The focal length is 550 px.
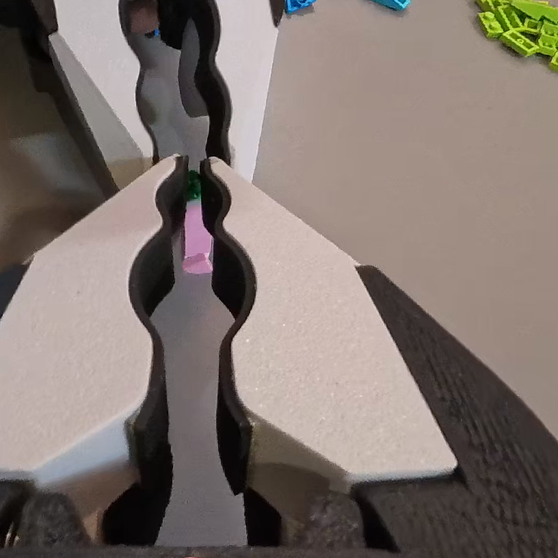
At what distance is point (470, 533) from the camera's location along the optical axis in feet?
0.216

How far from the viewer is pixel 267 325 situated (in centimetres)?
8.6

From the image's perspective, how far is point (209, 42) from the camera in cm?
16.2

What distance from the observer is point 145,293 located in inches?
3.85

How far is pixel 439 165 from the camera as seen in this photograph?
9.18 inches

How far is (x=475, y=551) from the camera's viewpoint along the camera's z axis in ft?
0.213

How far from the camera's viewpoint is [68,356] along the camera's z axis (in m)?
0.077
